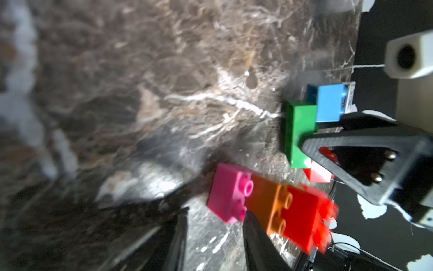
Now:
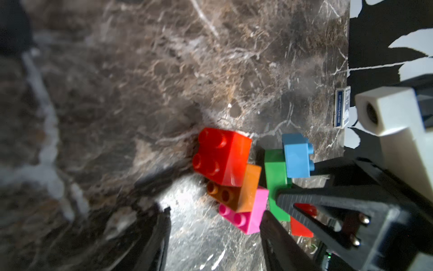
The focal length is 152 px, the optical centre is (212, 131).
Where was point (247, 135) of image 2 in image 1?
[261, 112]
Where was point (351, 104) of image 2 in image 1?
[353, 101]
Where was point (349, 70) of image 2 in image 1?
[353, 67]
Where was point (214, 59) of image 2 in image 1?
[236, 12]
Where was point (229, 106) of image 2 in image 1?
[247, 73]
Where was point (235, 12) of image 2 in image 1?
out of view
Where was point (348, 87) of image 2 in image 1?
[353, 82]
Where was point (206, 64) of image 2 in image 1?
[228, 15]
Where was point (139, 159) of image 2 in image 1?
[144, 114]
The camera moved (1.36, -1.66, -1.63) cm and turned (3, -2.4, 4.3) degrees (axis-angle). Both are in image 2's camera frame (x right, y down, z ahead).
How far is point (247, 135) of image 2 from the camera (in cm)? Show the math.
Same point in image 1: (261, 112)
Lens distortion: small
Corrected for the turn = (261, 112) rotated by (-3, 2.4, -4.3) degrees = (267, 116)
Shift in x = 267 - 247 = 20 px
Pixels from centre = 267 - 212 = 55 px
Depth = (focal length * move right - pixels from centre * move ahead) / shift = (152 * 1.36 - 55 * (-1.63)) / 20 = (206.72 - (-89.65)) / 20 = 296.37 / 20 = 14.8 cm
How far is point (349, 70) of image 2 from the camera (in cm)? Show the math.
Same point in image 1: (353, 67)
Lens distortion: small
Corrected for the turn = (353, 67) rotated by (-3, 2.4, -4.3) degrees = (357, 63)
Shift in x = 357 - 349 = 8 px, too small to triangulate
Depth ~ 49.7 cm
